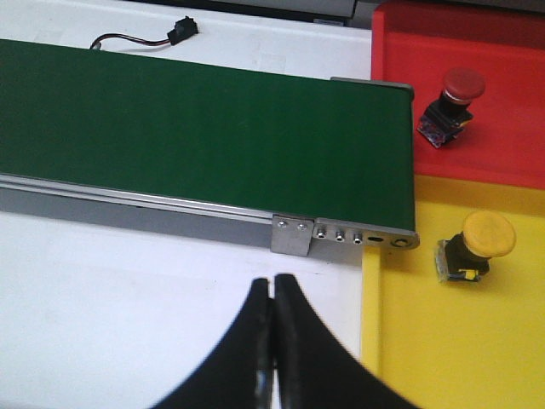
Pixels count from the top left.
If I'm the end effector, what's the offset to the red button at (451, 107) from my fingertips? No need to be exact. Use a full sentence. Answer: To bring the fingertips to the red button at (451, 107), the gripper must move 7in to the right, 0in up and 12in forward.
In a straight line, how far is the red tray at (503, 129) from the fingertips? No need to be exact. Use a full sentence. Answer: The Euclidean distance from the gripper fingertips to the red tray at (503, 129) is 17in.
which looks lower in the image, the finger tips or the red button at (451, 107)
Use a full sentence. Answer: In the image, the finger tips appear lower than the red button at (451, 107).
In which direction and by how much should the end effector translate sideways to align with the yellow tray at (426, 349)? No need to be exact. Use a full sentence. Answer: The side-to-side move that centers the gripper on the yellow tray at (426, 349) is 5in to the right.
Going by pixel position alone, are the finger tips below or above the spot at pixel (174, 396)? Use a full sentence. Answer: In the 2D image, the finger tips are above the spot at pixel (174, 396).
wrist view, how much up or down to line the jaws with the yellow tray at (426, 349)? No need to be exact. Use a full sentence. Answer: In the end effector frame, the vertical misalignment between the approach axis and the yellow tray at (426, 349) is 6in down.
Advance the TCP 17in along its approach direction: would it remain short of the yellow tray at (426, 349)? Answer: No.
